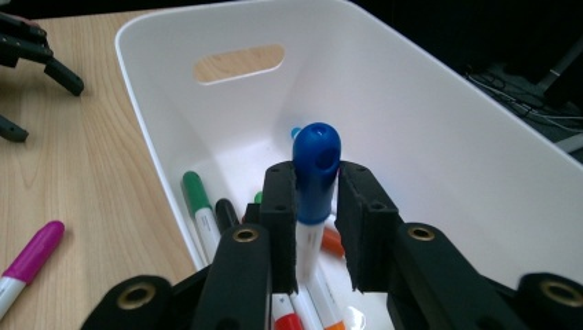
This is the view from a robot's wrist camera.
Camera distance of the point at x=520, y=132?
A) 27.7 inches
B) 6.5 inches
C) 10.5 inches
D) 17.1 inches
B)
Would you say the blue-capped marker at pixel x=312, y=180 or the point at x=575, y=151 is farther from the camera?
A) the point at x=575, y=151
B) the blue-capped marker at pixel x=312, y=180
A)
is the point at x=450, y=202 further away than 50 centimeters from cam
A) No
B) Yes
A)
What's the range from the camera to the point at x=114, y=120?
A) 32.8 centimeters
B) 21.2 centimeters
A)
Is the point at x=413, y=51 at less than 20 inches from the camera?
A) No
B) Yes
B)
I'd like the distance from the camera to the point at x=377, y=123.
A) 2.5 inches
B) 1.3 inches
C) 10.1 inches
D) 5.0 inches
C)
